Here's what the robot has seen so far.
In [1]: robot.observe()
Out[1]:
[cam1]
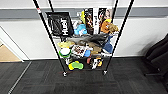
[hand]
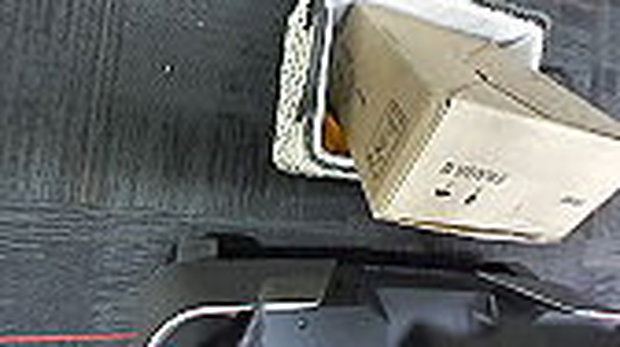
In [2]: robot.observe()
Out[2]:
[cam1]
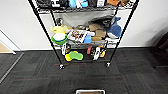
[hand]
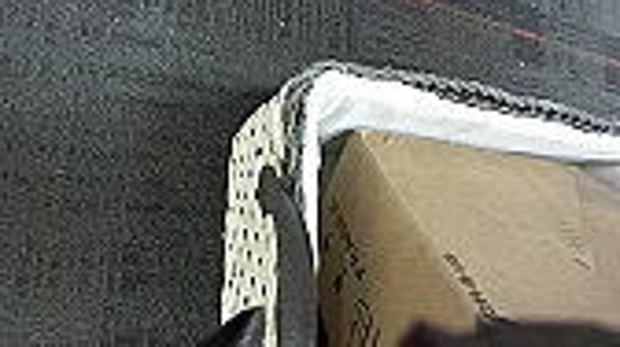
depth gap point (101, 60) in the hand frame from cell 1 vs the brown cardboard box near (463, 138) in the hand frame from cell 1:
0.197 meters
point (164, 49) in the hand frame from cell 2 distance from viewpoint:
0.325 meters
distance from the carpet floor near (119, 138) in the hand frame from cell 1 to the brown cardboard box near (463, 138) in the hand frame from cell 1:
0.471 meters
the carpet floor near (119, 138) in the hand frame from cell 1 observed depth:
0.501 meters
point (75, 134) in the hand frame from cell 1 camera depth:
0.483 meters
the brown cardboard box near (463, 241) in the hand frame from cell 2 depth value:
0.180 meters
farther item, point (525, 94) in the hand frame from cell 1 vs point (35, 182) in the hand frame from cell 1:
point (35, 182) in the hand frame from cell 1
